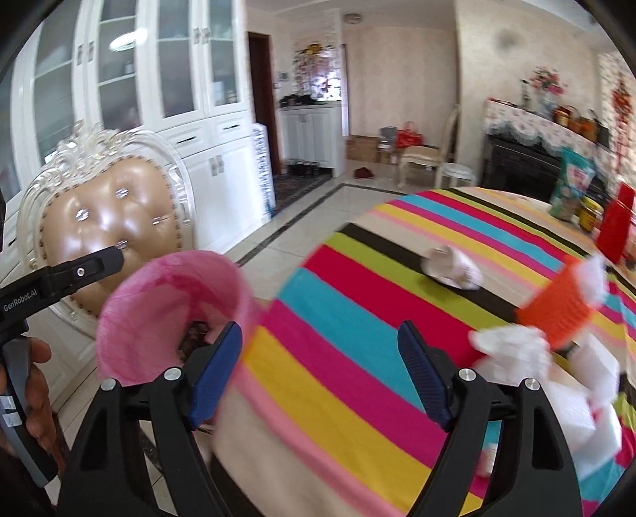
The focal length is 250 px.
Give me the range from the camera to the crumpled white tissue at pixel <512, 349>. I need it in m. I'd say 0.161 m.
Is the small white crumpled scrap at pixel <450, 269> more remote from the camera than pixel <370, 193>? No.
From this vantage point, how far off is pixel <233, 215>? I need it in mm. Estimated at 1773 mm.
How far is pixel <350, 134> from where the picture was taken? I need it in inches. 154.5 in or so.
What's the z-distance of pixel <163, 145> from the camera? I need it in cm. Estimated at 53.9 cm.
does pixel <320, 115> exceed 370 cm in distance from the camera No.
